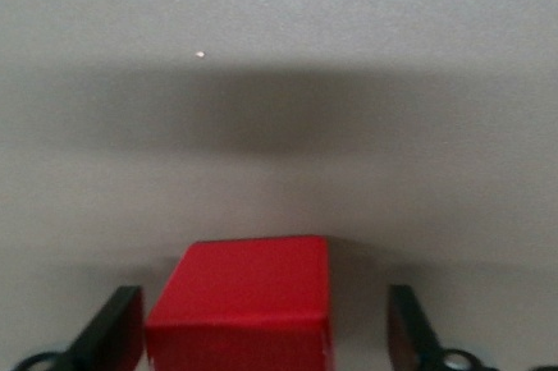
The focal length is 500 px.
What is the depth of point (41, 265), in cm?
17.8
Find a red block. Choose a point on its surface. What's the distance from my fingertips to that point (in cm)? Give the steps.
Where the fingertips would meet: pixel (264, 304), depth ≈ 16.4 cm
Red block: pixel (241, 316), depth ≈ 13.2 cm
Forward = object depth - fingertip depth = 13.2 - 16.4 = -3.2 cm
Right of the fingertips ≈ -0.4 cm
Down from the fingertips ≈ -0.9 cm
Straight-line distance = sqrt(forward^2 + right^2 + down^2) = sqrt((-3.2)^2 + (-0.4)^2 + (-0.9)^2) = 3.3 cm
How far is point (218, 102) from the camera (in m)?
0.164
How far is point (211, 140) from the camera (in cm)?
16.7
